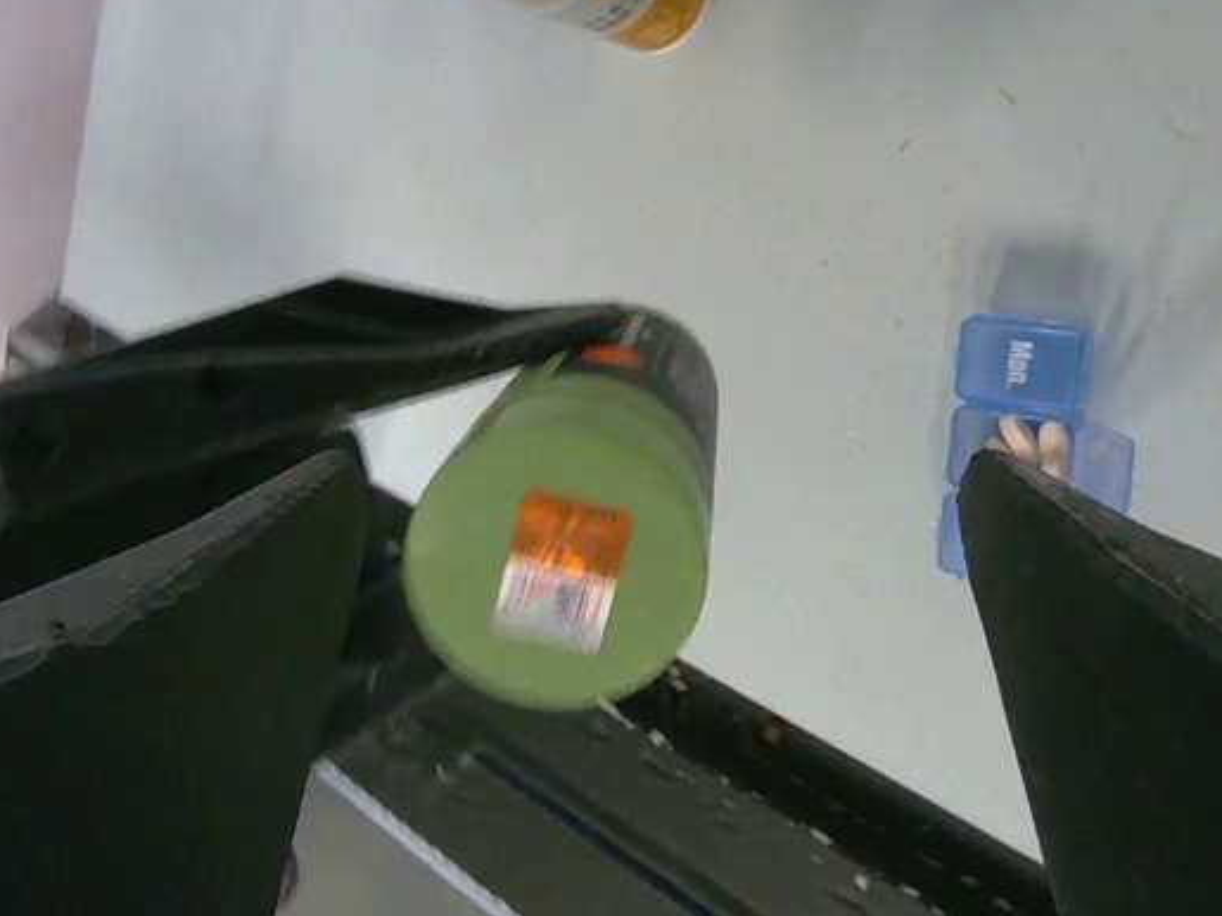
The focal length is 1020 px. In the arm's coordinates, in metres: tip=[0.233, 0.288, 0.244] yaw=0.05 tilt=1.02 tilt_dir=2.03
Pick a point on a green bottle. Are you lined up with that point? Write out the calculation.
Green bottle: at (563, 518)
Going straight down, the gripper lands at: (1025, 416)
Gap right in the image ≈ -0.020 m
Gap up in the image ≈ -0.009 m
Image right, in the arm's axes = (cos(yaw), sin(yaw)) = (cos(0.05), sin(0.05)) = (0.999, 0.050)
Image up, in the arm's axes = (-sin(yaw), cos(yaw)) = (-0.050, 0.999)
Move = gap right * image right + gap up * image up = -0.020 * (0.999, 0.050) + (-0.009) * (-0.050, 0.999) = (-0.020, -0.010) m
New position = tip + move = (0.233, 0.288) + (-0.020, -0.010) = (0.213, 0.278) m
Length of the move = sqrt((-0.020)^2 + (-0.010)^2) = 0.022 m
Lined up (within 0.02 m)? 0.022 >= 0.02, so no
